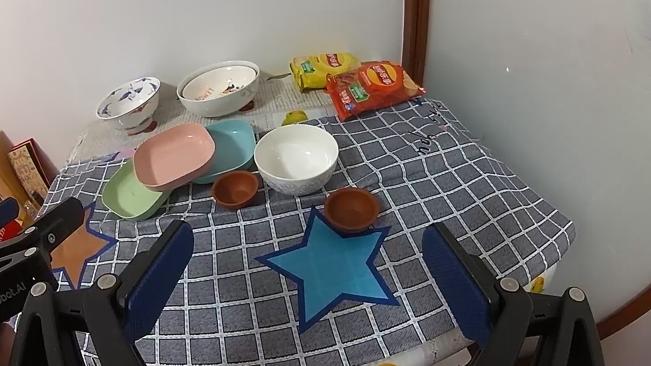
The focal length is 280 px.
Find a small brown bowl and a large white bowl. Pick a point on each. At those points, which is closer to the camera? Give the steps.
Small brown bowl: at (351, 209), depth: about 37.4 cm
Large white bowl: at (129, 100), depth: about 62.9 cm
Comparison: 37.4 < 62.9
Answer: small brown bowl
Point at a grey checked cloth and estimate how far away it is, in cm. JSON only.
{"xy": [228, 322], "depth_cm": 27.0}
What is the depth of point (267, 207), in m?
0.384
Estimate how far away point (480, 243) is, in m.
0.309
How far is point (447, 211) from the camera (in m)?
0.363
